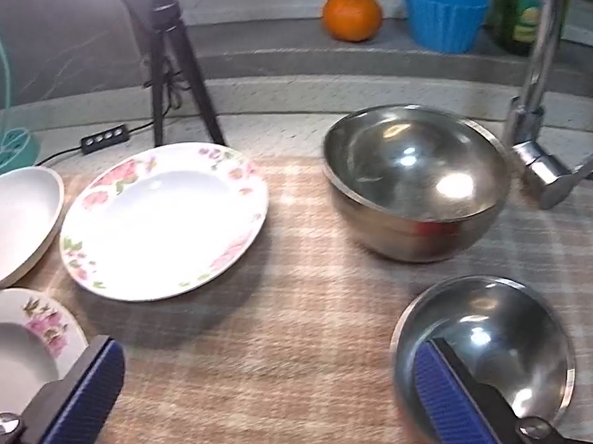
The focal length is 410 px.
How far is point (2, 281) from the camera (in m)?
0.297
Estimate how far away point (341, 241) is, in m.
0.324
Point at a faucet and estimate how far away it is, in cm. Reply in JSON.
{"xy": [545, 172], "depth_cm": 30.2}
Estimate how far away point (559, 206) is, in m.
0.323
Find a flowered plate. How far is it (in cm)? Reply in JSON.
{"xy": [167, 220], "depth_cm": 36.5}
